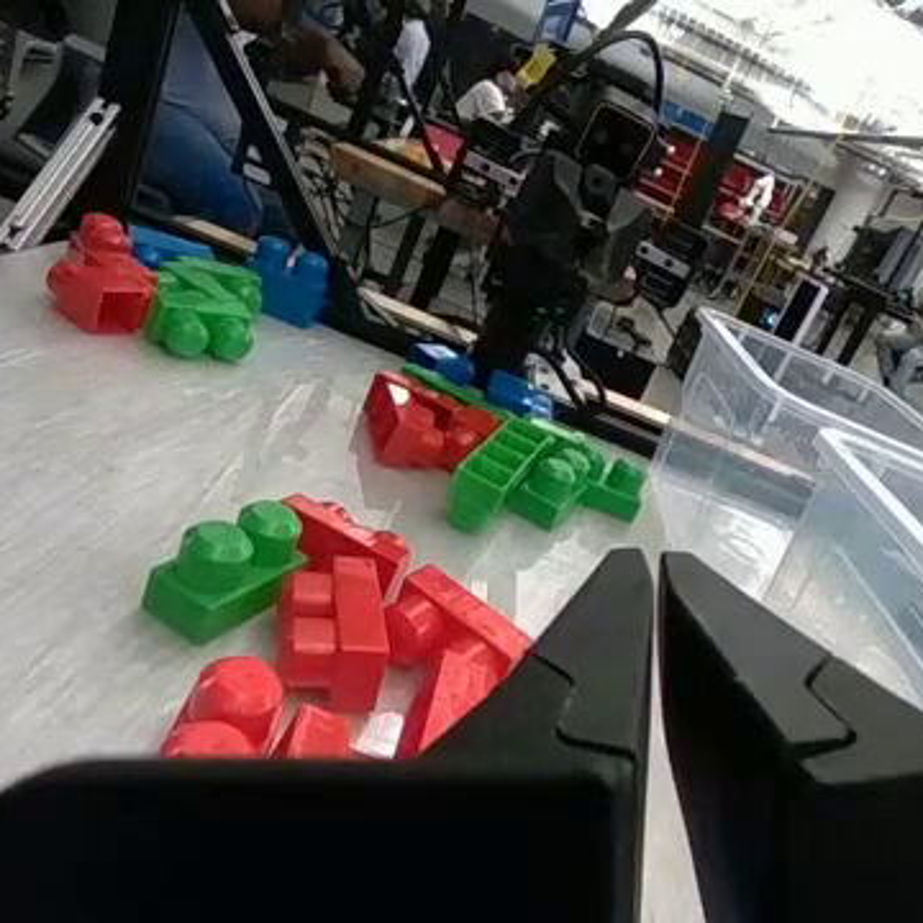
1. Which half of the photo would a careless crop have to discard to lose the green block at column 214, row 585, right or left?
left
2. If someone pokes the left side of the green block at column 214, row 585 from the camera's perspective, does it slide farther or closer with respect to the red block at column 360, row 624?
closer
